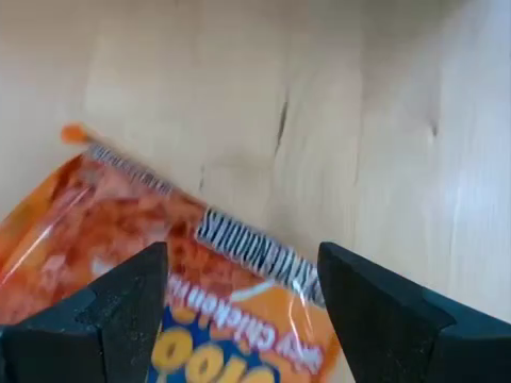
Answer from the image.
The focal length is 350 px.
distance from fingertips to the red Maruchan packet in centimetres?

approximately 3.5 cm

